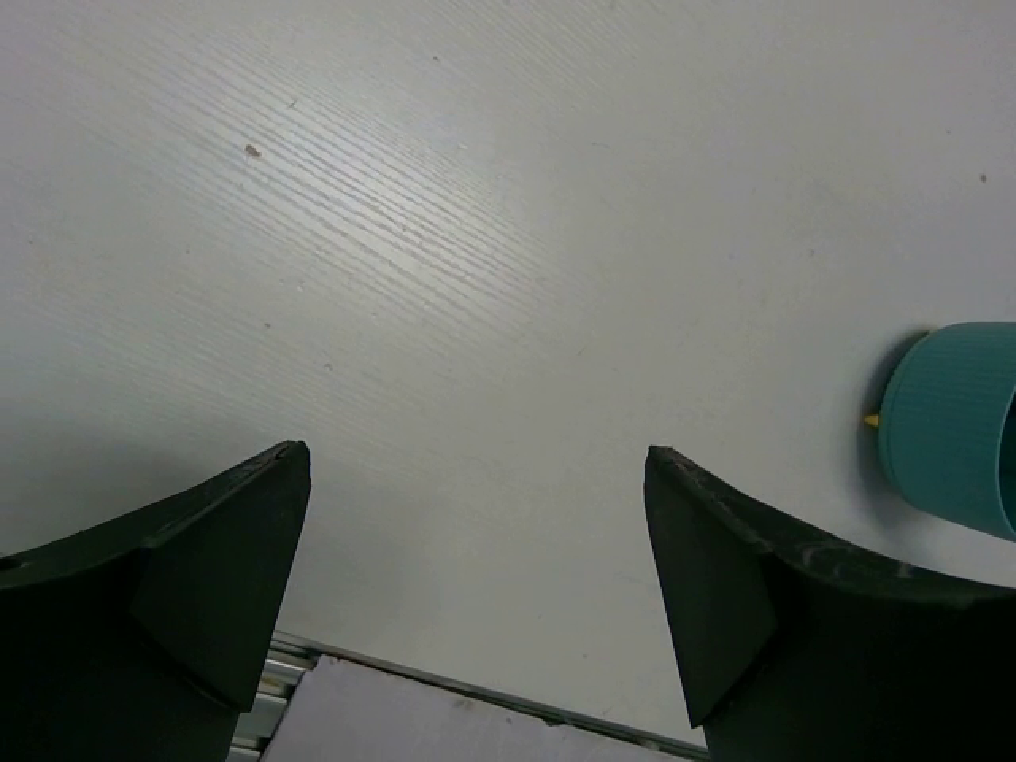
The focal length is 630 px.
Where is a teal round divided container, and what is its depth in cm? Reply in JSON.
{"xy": [946, 413], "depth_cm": 39.7}
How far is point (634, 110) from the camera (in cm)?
35.4
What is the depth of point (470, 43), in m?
0.314
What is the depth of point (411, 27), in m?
0.302
